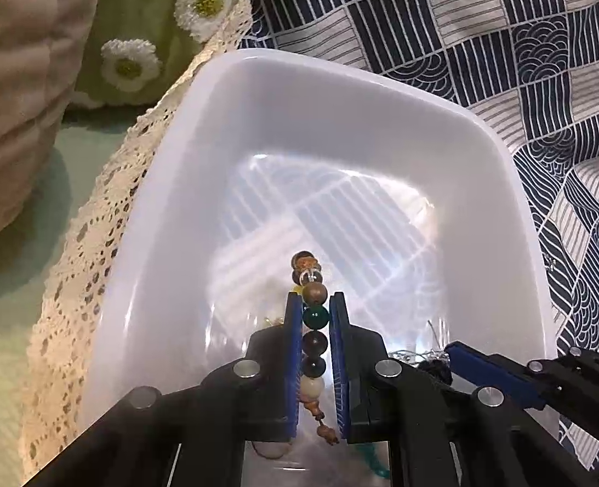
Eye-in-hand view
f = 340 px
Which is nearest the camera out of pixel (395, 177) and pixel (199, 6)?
Pixel (199, 6).
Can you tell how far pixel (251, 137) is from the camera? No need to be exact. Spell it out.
Eight inches.
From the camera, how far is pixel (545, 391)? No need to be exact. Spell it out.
Four inches.
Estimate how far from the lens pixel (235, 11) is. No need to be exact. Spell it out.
Seven inches.
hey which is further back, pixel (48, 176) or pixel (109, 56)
Pixel (48, 176).
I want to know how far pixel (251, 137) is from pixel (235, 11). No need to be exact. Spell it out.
Three inches.
